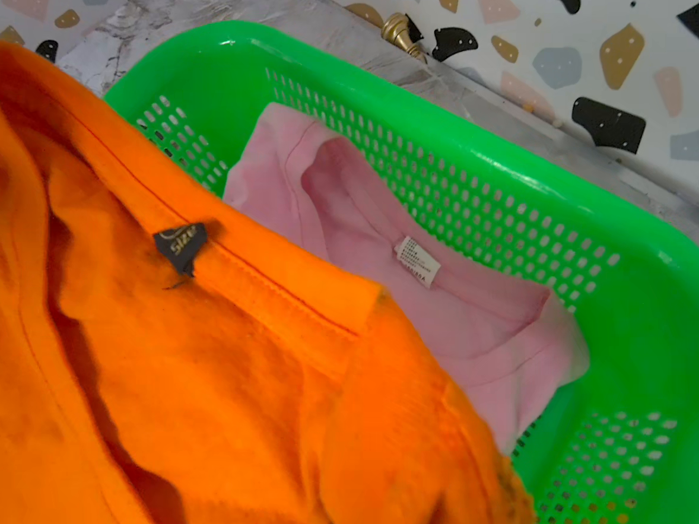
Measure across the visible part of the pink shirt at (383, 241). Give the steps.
Real size ≈ 25.4 cm
Edges: (256, 127), (553, 394)
Size in the image = √((553 - 256)² + (394 - 127)²) = 399 px
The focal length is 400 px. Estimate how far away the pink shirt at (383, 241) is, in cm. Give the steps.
Depth = focal length · real size / size in the image = 400 · 25.4 / 399 = 25.5 cm
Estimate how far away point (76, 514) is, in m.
0.136
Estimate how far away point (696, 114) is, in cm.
26.3
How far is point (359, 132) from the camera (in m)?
0.253
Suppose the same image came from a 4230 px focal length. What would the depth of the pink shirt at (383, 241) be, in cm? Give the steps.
Depth = focal length · real size / size in the image = 4230 · 25.4 / 399 = 269.3 cm
